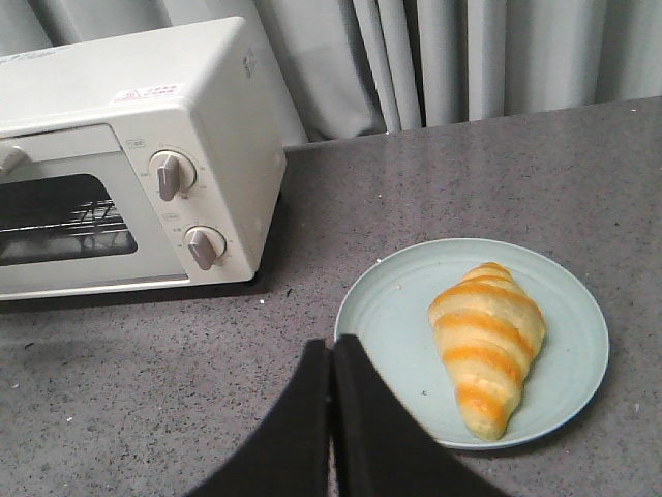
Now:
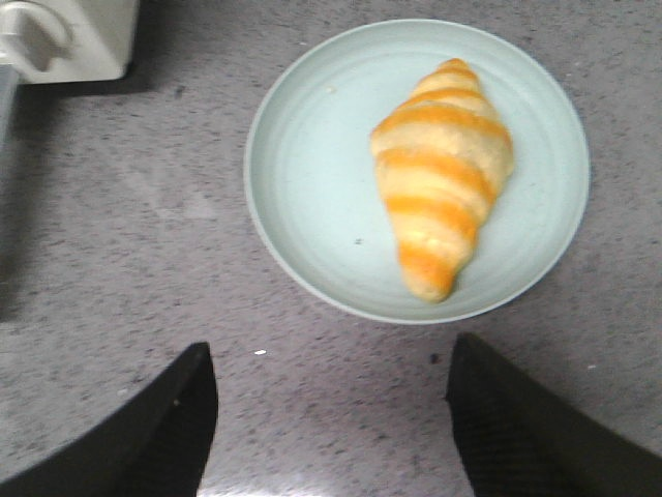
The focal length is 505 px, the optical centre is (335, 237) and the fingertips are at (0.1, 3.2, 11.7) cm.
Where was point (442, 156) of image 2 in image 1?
[482, 316]
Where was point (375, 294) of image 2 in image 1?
[441, 434]
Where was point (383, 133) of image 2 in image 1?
[436, 305]
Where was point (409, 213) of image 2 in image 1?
[460, 360]
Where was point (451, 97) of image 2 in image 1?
[487, 280]
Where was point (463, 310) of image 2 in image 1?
[516, 440]
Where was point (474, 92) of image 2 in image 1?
[505, 279]
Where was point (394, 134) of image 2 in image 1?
[444, 303]
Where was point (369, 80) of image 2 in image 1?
[427, 279]
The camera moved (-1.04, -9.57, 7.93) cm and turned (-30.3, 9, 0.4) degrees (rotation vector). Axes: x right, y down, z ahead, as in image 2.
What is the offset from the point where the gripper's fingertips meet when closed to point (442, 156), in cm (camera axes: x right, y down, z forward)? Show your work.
Match in image 1: (482, 316)
Lens distortion: small
Corrected for the turn = (482, 316) rotated by (30.3, -9, -0.4) degrees = (403, 40)
Shift in y = 40 - 156 = -116 px
Pixels from centre = 40 - 237 = -197 px
Depth = (focal length * move down - pixels from centre * move ahead) / shift = (505 * (-9.57) - (-197) * 7.93) / (-116) = (-4832.85 - (-1562.21)) / (-116) = -3270.64 / (-116) = 28.2 cm
Right of the camera = (x - centre x) * depth / focal length = (442 - 335) * 28.2 / 505 = 6.0 cm
Down from the camera = (y - centre y) * depth / focal length = (156 - 237) * 28.2 / 505 = -4.5 cm
From the fingertips = (right, down, depth) - fingertips = (6.0, -4.5, 28.2) - (0.1, 3.2, 11.7) = (5.9, -7.7, 16.5) cm
Between the fingers? no
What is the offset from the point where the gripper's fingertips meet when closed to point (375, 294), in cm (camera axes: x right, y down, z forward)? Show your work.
Match in image 1: (441, 434)
Lens distortion: small
Corrected for the turn = (441, 434) rotated by (30.3, -9, -0.4) degrees = (355, 155)
Shift in y = 155 - 294 = -139 px
Pixels from centre = 155 - 237 = -82 px
Depth = (focal length * move down - pixels from centre * move ahead) / shift = (505 * (-9.57) - (-82) * 7.93) / (-139) = (-4832.85 - (-650.26)) / (-139) = -4182.59 / (-139) = 30.1 cm
Right of the camera = (x - centre x) * depth / focal length = (375 - 335) * 30.1 / 505 = 2.4 cm
Down from the camera = (y - centre y) * depth / focal length = (294 - 237) * 30.1 / 505 = 3.4 cm
From the fingertips = (right, down, depth) - fingertips = (2.4, 3.4, 30.1) - (0.1, 3.2, 11.7) = (2.3, 0.2, 18.4) cm
Between the fingers? no
